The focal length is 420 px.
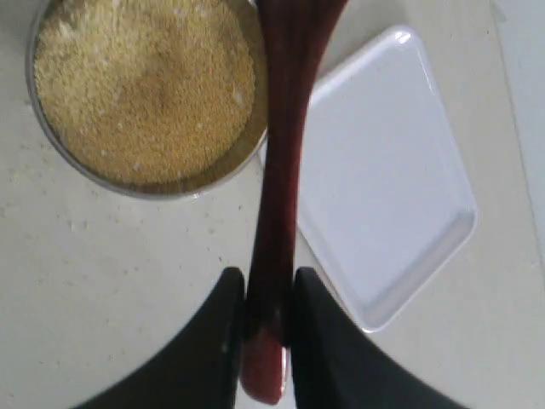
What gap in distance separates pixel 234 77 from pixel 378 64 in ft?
0.55

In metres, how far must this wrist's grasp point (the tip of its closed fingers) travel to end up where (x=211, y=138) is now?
0.16

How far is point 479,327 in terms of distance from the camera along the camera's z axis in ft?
1.80

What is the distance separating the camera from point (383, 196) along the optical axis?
0.41 meters

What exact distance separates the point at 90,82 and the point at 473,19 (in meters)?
0.39

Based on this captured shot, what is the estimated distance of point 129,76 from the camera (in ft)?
0.79

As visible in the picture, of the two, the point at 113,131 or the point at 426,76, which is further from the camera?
the point at 426,76

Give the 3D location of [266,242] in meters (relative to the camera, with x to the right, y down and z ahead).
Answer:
(-0.001, 0.014, 0.107)

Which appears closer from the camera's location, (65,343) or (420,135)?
(65,343)

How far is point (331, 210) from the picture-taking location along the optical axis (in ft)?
1.25

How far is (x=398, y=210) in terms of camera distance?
428mm

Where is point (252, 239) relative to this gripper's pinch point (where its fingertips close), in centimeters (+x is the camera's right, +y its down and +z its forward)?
(-1.5, 1.1, 22.7)

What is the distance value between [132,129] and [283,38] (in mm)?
164

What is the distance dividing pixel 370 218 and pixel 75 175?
265 mm

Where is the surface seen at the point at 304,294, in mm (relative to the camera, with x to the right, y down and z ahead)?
(8, 25, 99)

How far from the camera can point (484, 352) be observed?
56.8 centimetres

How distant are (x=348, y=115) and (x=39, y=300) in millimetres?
275

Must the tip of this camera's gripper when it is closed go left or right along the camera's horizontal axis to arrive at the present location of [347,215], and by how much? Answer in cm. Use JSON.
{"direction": "right", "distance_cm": 7.2}

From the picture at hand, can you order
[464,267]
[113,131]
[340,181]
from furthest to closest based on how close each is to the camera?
[464,267] > [340,181] > [113,131]

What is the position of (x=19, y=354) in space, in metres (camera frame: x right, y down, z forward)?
(-0.163, 0.108, 0.274)

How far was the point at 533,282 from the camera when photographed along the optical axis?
1.960 ft

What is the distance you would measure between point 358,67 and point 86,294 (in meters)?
0.28

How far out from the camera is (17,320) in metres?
0.27

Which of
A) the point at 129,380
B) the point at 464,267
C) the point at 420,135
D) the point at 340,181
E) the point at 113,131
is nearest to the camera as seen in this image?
the point at 129,380

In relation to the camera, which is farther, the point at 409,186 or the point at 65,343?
the point at 409,186

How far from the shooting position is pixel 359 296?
42.3 centimetres

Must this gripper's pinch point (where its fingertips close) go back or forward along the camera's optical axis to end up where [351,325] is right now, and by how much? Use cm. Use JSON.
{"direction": "back", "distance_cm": 3.3}
